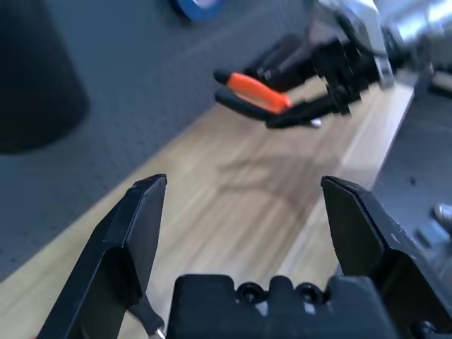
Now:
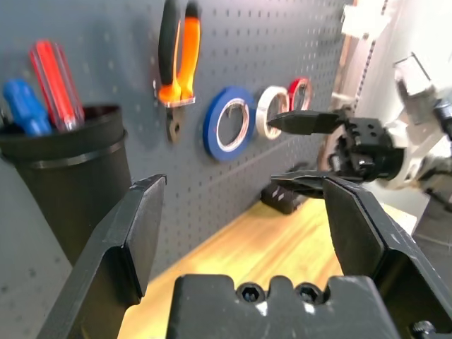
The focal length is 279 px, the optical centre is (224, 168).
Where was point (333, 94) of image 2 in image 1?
out of view
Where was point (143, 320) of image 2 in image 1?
hidden
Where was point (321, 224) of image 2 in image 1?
hidden
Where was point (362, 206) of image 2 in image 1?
on the gripper
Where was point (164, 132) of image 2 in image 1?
out of view
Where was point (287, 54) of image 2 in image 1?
out of view
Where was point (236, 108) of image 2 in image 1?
out of view
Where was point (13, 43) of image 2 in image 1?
out of view
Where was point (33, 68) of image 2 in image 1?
out of view
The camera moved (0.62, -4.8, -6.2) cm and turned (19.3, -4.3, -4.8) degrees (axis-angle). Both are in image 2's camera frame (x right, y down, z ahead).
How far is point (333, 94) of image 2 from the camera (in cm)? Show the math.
Same point in image 1: out of view, so can't triangulate
Depth ≈ 77.1 cm
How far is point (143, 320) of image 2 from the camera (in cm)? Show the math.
Same point in image 1: hidden, so can't triangulate
Depth ≈ 38.2 cm
